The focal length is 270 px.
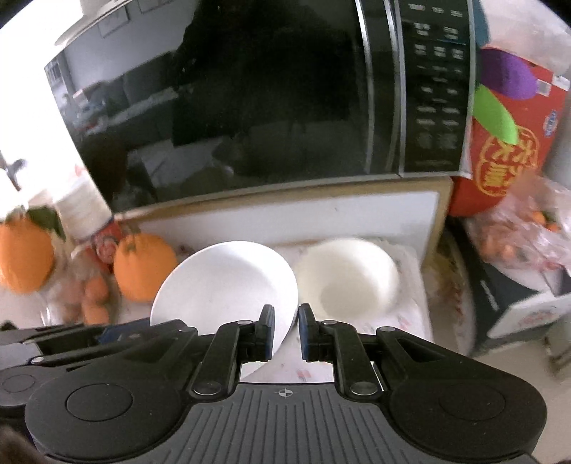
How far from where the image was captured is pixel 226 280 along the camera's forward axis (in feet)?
0.632

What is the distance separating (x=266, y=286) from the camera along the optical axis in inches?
7.17

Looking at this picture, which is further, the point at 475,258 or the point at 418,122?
the point at 475,258

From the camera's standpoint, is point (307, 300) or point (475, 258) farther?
point (475, 258)

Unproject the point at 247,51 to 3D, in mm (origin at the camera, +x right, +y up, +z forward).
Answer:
(-33, 169, 185)

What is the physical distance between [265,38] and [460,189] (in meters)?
0.446

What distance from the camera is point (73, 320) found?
0.295 meters

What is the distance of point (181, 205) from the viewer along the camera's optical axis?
37.3 cm

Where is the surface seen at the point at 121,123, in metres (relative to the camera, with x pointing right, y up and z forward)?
(-0.182, 0.136, 0.230)

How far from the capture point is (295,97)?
8.56 inches

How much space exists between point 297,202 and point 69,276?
346 millimetres

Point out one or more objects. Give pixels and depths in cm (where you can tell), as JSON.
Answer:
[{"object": "red box", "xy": [506, 142]}, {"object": "cream bowl", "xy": [348, 276], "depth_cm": 33.4}, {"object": "plate", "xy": [225, 282], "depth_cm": 19.2}, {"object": "black microwave", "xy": [250, 100], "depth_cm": 22.1}]

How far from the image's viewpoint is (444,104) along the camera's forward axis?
196mm

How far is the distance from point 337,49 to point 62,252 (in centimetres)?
41.6

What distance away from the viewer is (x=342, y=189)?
0.338 metres

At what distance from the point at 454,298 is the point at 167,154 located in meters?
0.637

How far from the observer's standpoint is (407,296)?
296 millimetres

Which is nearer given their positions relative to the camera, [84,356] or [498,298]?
[84,356]
